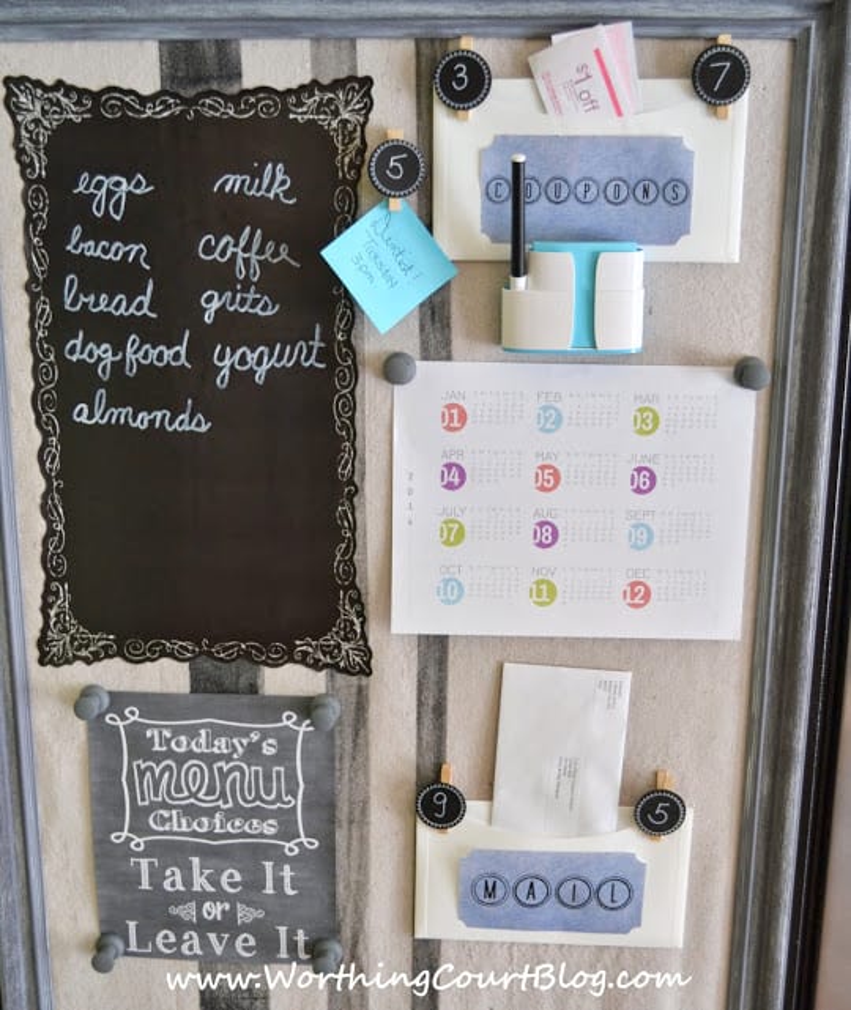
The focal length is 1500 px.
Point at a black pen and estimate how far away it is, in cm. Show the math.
Position in the image: (517, 222)
Endpoints: (517, 290), (519, 155)
Size in pixels = sqrt((519 - 517)^2 + (290 - 155)^2) = 135 px
Physical size ≈ 10.3 cm
Depth = focal length * physical size / size in pixels = 1500 * 10.3 / 135 = 114.4 cm
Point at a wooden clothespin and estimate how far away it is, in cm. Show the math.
Position in the image: (724, 109)
Endpoints: (722, 118), (725, 32)
Size in pixels = sqrt((725 - 722)^2 + (118 - 32)^2) = 86 px
Physical size ≈ 6.7 cm
Depth = focal length * physical size / size in pixels = 1500 * 6.7 / 86 = 116.9 cm
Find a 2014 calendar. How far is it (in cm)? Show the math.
Position in the image: (569, 501)
Endpoints: (396, 501), (746, 498)
Size in pixels = sqrt((746 - 396)^2 + (501 - 498)^2) = 350 px
Physical size ≈ 28.3 cm
Depth = focal length * physical size / size in pixels = 1500 * 28.3 / 350 = 121.3 cm
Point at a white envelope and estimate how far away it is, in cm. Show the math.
Position in the image: (653, 120)
Endpoints: (435, 161), (741, 167)
Size in pixels = sqrt((741 - 435)^2 + (167 - 161)^2) = 306 px
Physical size ≈ 23.7 cm
Depth = focal length * physical size / size in pixels = 1500 * 23.7 / 306 = 116.2 cm
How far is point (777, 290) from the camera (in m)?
1.183
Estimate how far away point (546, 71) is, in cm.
114.7
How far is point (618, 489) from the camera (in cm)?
120.9
